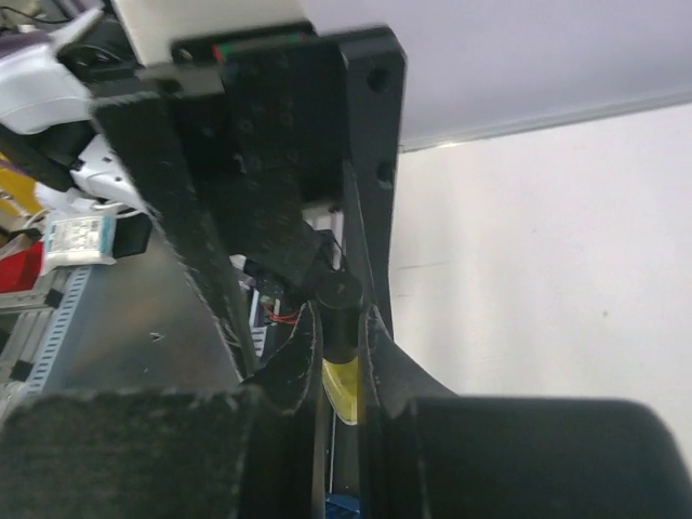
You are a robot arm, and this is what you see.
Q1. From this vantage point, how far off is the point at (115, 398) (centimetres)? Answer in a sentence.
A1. Its depth is about 3.4 centimetres.

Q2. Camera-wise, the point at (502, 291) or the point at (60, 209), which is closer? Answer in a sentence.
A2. The point at (502, 291) is nearer the lens.

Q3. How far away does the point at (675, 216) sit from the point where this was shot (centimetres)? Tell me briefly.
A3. 48.7 centimetres from the camera.

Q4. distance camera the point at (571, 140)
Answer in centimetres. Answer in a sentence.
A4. Its depth is about 58.5 centimetres.

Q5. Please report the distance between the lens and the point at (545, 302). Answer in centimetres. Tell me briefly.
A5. 48.1 centimetres.

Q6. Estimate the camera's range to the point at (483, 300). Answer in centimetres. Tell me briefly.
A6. Depth: 50.5 centimetres.

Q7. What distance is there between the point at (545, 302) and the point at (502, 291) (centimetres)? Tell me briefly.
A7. Around 4.9 centimetres, point to point.

